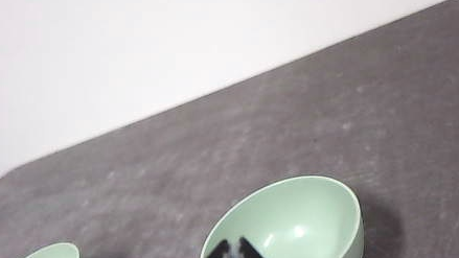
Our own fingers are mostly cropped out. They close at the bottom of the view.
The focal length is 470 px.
### From the camera, how far is the green bowl at 303,224? Report lengths in mm. A rough figure will do. Leave out the unit.
423

### Sideways, where's the green bowl at 303,224 compared to the fingertips? Report lengths in mm. A rough figure will do. Leave out the unit. Use signs: + is right.
+63

